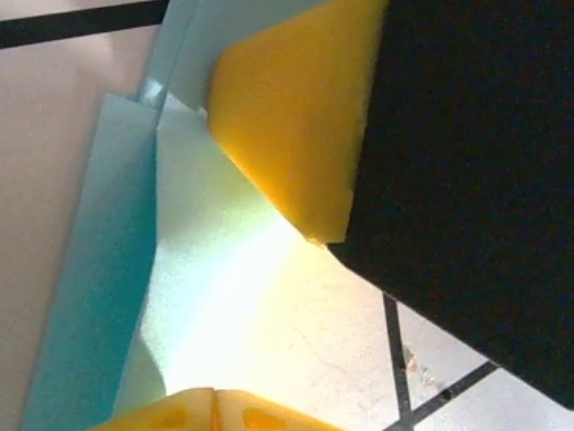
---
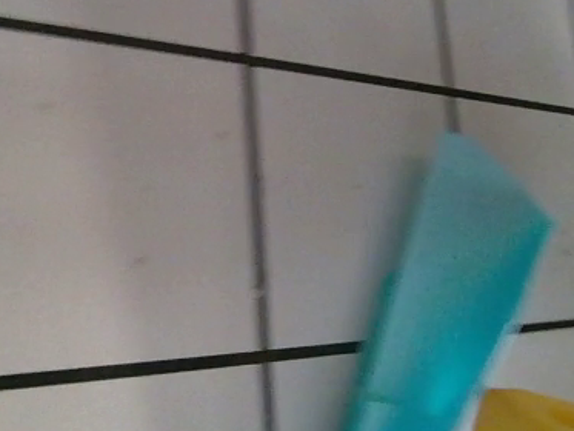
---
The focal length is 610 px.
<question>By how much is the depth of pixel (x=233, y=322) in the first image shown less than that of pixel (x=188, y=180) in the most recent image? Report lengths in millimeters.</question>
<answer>75mm</answer>
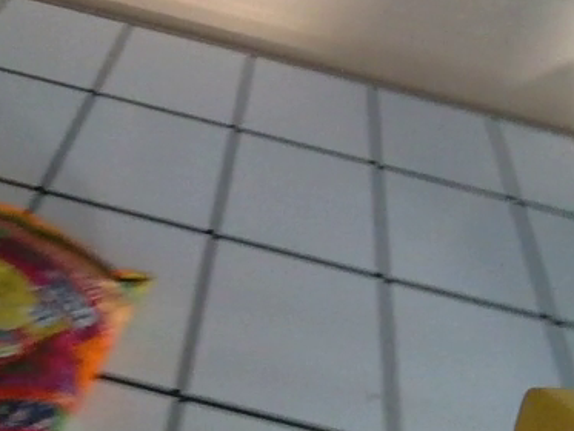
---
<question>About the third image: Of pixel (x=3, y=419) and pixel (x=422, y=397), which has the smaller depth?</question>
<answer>pixel (x=3, y=419)</answer>
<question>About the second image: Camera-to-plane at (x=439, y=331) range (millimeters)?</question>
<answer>242mm</answer>
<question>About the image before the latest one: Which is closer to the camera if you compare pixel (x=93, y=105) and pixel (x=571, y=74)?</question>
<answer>pixel (x=93, y=105)</answer>
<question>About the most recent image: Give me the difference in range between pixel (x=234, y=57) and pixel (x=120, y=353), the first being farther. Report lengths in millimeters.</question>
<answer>201mm</answer>
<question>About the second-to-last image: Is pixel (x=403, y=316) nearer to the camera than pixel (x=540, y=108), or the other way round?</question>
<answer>pixel (x=403, y=316)</answer>
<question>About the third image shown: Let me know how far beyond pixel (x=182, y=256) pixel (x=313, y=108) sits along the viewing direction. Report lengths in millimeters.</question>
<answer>130mm</answer>
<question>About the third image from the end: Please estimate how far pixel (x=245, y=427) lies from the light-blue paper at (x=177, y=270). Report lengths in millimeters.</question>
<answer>36mm</answer>
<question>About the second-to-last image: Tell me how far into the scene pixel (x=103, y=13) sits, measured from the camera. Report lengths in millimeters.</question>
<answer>182mm</answer>
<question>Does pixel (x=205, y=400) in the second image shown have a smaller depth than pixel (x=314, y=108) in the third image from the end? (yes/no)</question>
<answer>no</answer>
